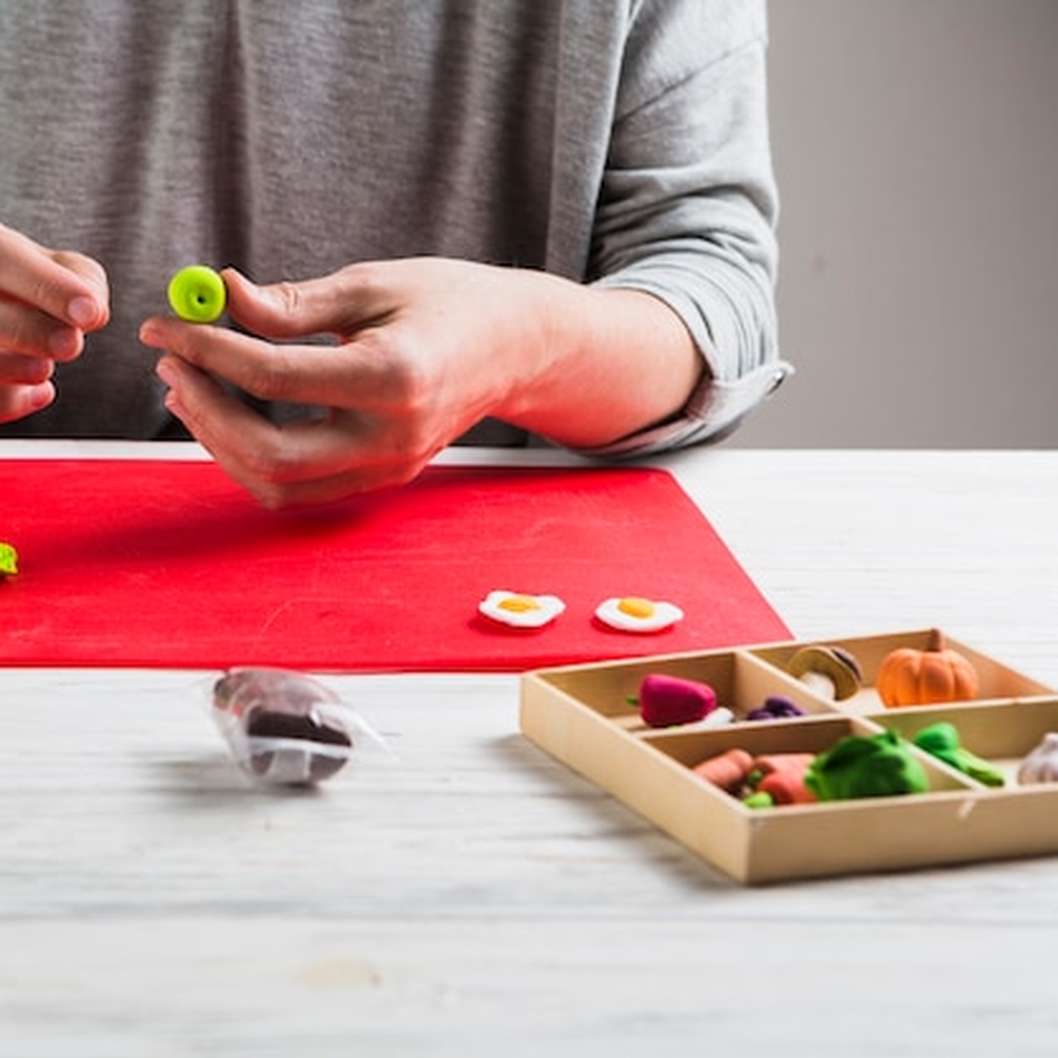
foreground pick, the red craft mat at (181, 569) vs the orange clay pumpkin at (924, 676) - the orange clay pumpkin
deeper object, point (110, 57) vs the clear plastic bag at (287, 726) - point (110, 57)
viewer distance to point (402, 757) - 89.8 cm
depth to point (138, 683) - 95.5 cm
point (749, 244) distance from viewpoint - 134.1 cm
3D distance between the red craft mat at (181, 569) and the clear plastic bag at (287, 726) - 19.6 cm
